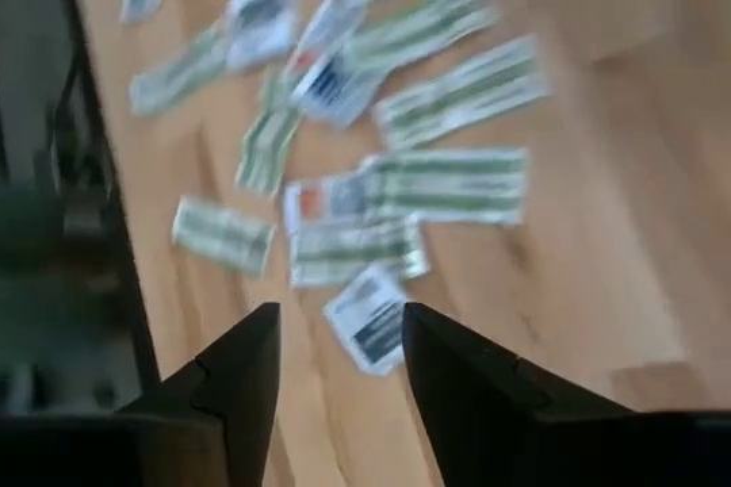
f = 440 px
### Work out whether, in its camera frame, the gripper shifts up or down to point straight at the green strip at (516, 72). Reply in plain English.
In the camera picture, the vertical way to aim at the green strip at (516, 72) is up.

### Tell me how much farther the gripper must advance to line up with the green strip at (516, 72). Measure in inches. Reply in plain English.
Along the gripper's pointing direction, the green strip at (516, 72) lies ahead of the fingertips by 5.8in.

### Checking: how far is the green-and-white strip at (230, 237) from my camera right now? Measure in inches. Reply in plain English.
Looking through the camera, the green-and-white strip at (230, 237) is about 11.9in away.

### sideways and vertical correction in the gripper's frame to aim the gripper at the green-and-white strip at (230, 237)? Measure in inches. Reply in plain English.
To line the gripper up with the green-and-white strip at (230, 237) in its own frame, it should move 2.5in left and 1.9in down.

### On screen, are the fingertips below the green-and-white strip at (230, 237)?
Yes.

